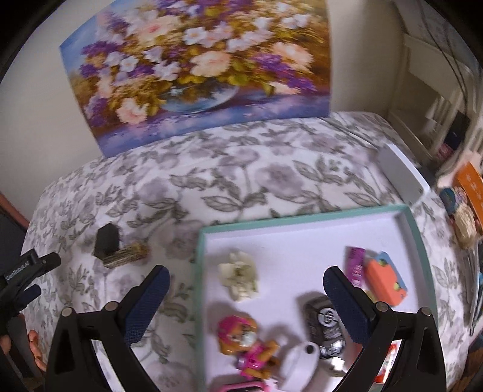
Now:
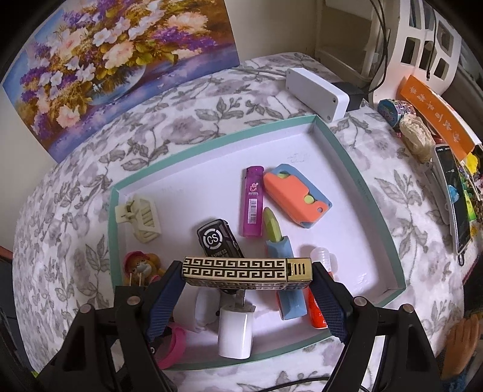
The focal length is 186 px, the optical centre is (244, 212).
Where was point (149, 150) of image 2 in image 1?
[242, 192]
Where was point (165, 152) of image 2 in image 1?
[263, 202]
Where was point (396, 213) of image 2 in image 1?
[440, 296]
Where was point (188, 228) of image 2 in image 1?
[291, 296]
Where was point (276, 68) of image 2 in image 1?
[362, 131]
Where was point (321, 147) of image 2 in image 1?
[403, 234]
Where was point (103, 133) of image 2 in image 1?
[172, 145]
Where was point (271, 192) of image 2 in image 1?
[372, 277]
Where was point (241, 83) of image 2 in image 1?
[336, 142]
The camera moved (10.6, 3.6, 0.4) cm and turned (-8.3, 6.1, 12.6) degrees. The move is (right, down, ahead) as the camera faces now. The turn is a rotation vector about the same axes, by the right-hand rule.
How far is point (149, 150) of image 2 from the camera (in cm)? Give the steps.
Same point in image 1: (242, 192)
Lens distortion: too large to triangulate
Depth ~ 25.0 cm
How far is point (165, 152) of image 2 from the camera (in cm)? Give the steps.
Same point in image 1: (263, 202)
Lens distortion: too large to triangulate
Depth ~ 24.2 cm
